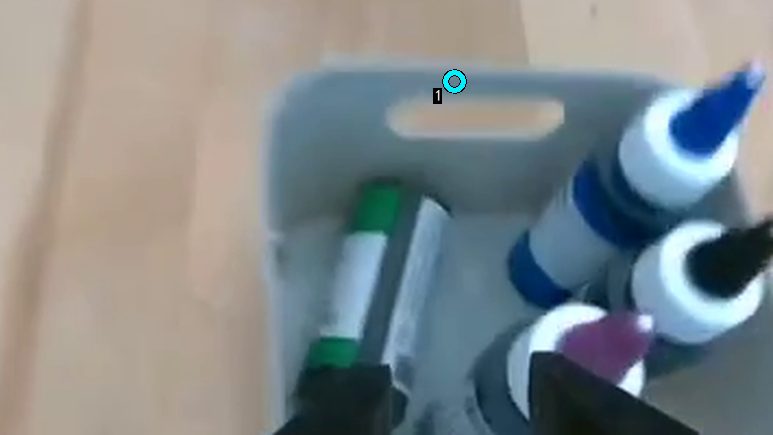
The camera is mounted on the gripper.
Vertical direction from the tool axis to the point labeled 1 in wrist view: up
